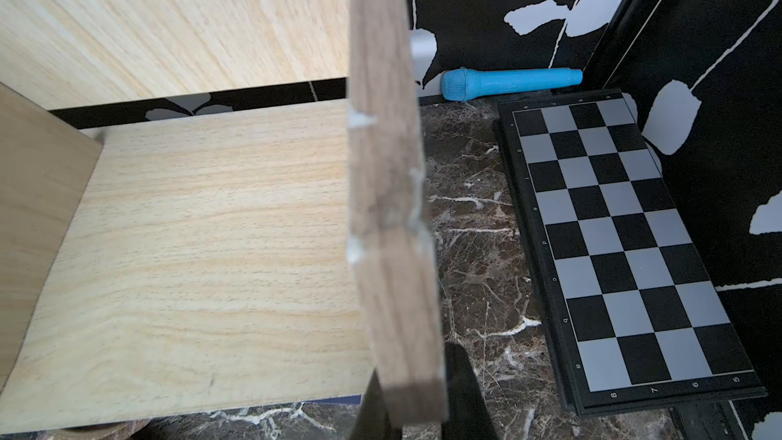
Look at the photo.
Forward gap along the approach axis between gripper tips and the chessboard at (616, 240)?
9.0 inches ahead.
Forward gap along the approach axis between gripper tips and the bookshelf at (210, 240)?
2.7 inches ahead.
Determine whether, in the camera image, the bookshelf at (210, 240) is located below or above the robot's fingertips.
The bookshelf at (210, 240) appears above the robot's fingertips in the camera image.
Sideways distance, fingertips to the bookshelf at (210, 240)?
4.3 inches left.
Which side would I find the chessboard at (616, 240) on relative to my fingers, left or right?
My answer: right.
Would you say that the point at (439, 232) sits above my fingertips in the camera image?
Yes.
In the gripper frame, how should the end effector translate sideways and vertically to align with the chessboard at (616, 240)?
Go 8.9 inches right and 5.1 inches down.
